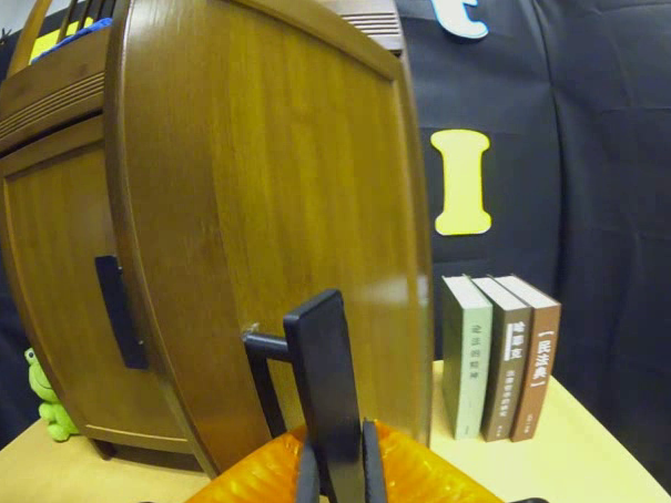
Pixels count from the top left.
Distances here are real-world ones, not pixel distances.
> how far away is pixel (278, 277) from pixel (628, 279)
97.0 centimeters
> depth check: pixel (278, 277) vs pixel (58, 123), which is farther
Pixel (58, 123) is the farther one.
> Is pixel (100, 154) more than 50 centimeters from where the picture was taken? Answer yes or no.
No
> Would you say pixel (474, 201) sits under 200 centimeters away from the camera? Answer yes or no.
Yes
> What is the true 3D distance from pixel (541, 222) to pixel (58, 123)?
approx 114.3 centimeters
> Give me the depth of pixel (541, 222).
92.5 centimeters or so.
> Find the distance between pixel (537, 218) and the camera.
Estimated at 92.3 centimeters.
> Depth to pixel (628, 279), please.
Looks like 70.0 centimeters.
